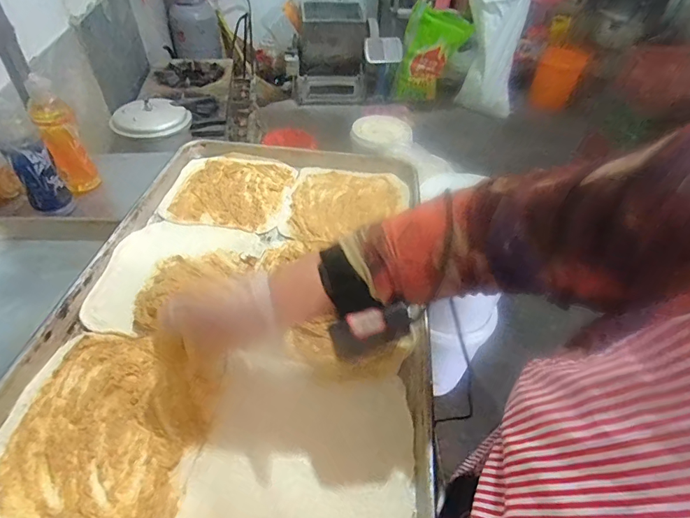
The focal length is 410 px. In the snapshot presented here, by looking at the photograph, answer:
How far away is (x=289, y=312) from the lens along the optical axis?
35.1cm

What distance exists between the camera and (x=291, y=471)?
363 millimetres

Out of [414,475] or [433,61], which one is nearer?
[414,475]

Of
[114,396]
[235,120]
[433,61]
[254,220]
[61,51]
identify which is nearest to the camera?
[114,396]

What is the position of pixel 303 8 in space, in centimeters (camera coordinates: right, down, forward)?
(-25.4, -152.5, 251.2)

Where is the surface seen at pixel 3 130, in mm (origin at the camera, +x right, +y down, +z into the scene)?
(-558, -211, 671)

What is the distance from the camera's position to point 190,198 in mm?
629

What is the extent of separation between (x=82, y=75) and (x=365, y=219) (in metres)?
1.579

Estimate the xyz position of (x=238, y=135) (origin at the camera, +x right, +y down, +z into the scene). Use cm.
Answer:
(-51.5, -60.1, 200.3)

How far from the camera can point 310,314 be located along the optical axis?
1.157ft

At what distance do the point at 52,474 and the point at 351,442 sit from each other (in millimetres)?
256

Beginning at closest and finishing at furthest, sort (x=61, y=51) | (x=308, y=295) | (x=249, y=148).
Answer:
(x=308, y=295)
(x=249, y=148)
(x=61, y=51)

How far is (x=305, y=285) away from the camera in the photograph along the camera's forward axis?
0.353 meters

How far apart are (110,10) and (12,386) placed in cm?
207.1

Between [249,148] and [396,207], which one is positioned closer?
[396,207]

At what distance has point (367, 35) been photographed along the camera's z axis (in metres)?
2.539

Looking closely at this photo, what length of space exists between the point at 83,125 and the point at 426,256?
1.751 metres

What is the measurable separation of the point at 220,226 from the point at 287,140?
5.459 feet

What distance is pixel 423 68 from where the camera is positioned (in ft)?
8.428

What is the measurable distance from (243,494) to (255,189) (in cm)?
43.8

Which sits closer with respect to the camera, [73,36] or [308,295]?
[308,295]

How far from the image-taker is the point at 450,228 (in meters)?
0.332

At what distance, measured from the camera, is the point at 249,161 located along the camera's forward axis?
0.707 m
